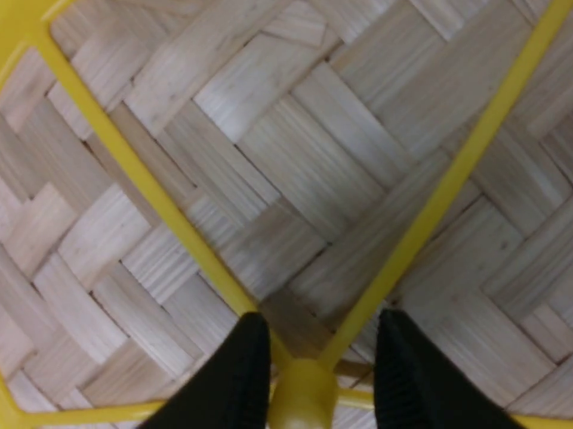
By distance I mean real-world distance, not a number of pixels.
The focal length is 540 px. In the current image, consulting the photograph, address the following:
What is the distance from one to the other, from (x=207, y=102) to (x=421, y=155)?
4.7 cm

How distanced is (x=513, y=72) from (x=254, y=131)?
5.4cm

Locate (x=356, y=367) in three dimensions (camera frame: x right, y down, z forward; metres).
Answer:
(0.016, 0.036, 0.124)

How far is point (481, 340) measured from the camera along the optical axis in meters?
0.12

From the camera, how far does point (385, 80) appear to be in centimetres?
11.0

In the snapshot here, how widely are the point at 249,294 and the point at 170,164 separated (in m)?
0.04

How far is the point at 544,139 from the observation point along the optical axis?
0.357 feet

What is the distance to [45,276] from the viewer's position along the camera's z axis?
0.444 ft

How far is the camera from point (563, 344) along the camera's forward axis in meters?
0.12

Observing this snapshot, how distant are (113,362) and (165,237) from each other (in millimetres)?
36

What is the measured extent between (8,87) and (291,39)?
0.220 feet

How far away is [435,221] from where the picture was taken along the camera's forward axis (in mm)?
116

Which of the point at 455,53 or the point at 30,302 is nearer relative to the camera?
the point at 455,53

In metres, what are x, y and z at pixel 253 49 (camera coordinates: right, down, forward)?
(-0.007, -0.034, 0.113)

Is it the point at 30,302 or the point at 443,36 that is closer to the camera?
the point at 443,36

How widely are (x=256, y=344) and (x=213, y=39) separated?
64 mm

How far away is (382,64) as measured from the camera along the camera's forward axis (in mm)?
109

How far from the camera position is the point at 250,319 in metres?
0.11

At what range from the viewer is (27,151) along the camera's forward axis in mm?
130

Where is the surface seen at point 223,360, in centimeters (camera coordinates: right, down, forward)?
(-1.1, 2.5, 9.3)
